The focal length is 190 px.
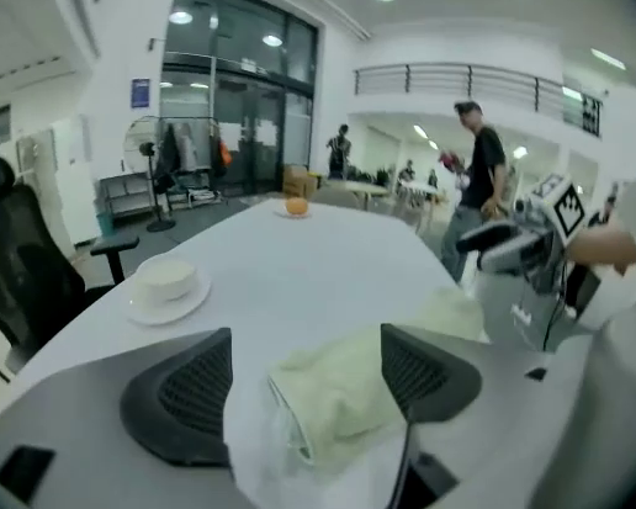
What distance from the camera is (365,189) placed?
1.61 m

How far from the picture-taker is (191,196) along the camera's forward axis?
8.595 feet

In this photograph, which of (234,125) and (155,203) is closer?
(155,203)

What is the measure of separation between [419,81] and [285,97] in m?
2.95

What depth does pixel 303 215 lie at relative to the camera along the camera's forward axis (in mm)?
684

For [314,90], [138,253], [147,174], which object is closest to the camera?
[138,253]

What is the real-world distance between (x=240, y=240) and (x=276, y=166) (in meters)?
3.98

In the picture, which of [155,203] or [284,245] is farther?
[155,203]

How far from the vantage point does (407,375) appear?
0.07 meters

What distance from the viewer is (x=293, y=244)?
48.0 centimetres

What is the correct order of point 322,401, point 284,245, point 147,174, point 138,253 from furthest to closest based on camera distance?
point 147,174 > point 138,253 > point 284,245 > point 322,401

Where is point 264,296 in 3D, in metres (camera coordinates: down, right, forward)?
(0.072, -0.091, 0.306)

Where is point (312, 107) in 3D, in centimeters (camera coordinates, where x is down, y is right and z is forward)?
(-355.2, -9.4, 371.0)

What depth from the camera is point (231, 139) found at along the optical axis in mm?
2846

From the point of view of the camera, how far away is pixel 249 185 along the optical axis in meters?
3.57

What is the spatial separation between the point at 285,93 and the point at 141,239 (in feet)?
12.79

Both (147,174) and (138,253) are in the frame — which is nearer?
(138,253)

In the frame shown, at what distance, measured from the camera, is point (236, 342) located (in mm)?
223

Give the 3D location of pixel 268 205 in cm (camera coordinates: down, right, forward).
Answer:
(-21.0, -21.2, 75.2)

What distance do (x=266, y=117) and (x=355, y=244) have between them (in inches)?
156.70

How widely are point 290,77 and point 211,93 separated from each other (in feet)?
5.87

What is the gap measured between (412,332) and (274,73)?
4.54 m

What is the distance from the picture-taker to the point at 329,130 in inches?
155.62
